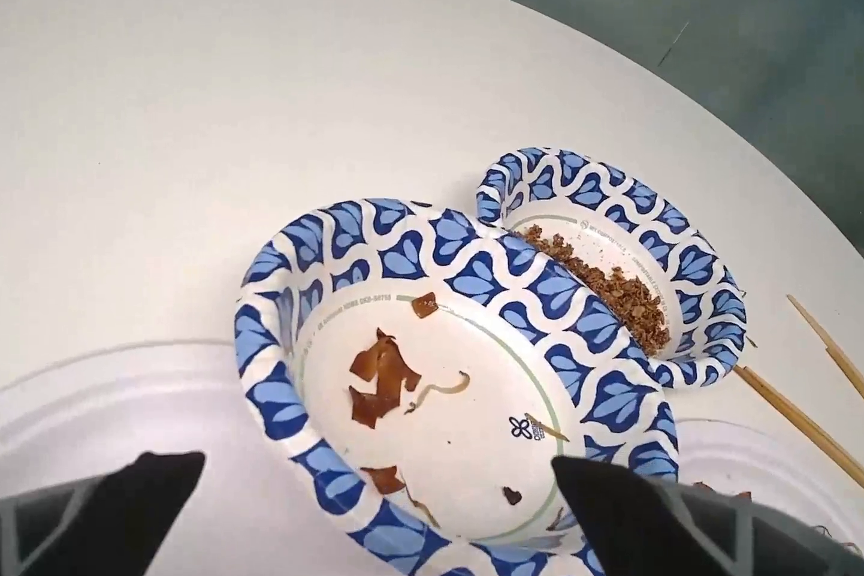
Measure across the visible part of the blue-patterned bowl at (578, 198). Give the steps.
True size ≈ 17.8 cm
Opposite edges: (508, 153), (738, 356)
Size in the image = √((738 − 508)² + (356 − 153)²) = 307 px
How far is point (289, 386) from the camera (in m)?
0.18
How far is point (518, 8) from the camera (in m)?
0.65
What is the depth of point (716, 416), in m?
0.33
